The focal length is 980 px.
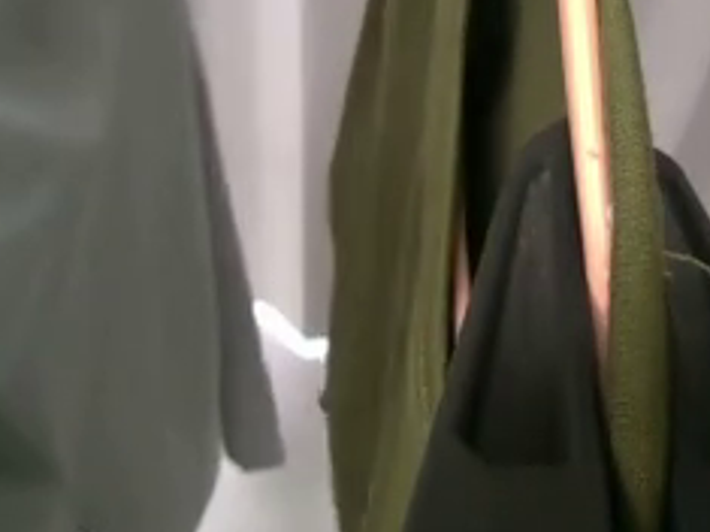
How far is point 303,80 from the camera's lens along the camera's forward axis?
39.50 inches

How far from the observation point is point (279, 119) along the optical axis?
106.6cm

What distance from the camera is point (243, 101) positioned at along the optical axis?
108.1cm

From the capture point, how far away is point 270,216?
1.20 m
